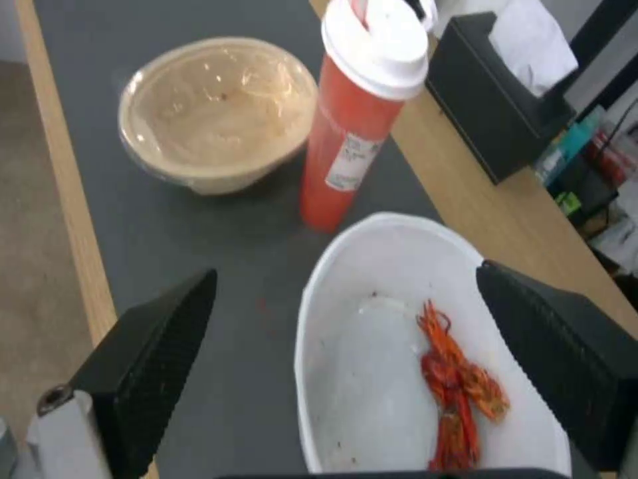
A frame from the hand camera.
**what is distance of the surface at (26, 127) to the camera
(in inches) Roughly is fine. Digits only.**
45

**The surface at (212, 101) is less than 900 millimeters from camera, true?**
Yes

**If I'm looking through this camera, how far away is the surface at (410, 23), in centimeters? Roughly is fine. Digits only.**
25

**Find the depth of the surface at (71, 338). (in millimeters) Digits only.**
947

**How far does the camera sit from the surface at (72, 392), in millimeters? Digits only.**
66

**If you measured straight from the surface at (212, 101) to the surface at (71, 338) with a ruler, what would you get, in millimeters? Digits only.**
902

